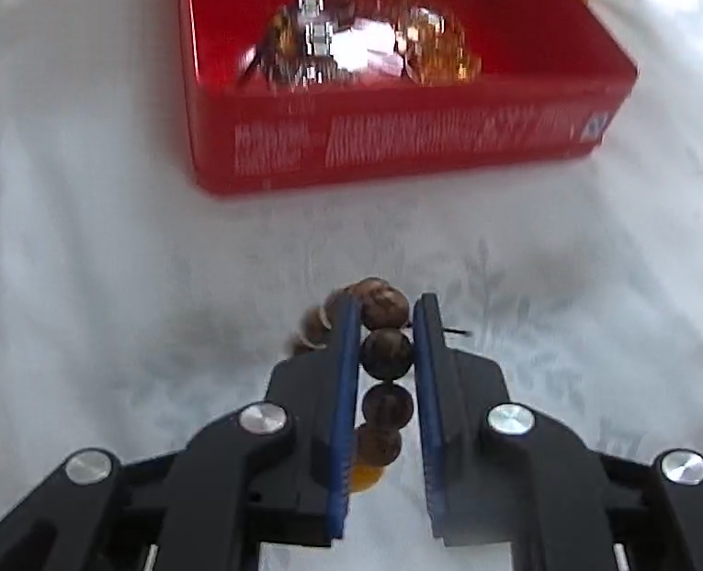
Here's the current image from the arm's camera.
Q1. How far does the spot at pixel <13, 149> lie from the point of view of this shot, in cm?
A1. 26.3 cm

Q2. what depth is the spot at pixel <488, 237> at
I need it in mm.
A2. 288 mm

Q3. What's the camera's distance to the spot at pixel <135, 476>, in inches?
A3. 3.0 in

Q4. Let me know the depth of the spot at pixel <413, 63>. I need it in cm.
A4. 34.5 cm

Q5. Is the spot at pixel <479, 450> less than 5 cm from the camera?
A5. no

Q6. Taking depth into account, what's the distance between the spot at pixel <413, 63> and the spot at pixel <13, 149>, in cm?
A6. 25.3 cm

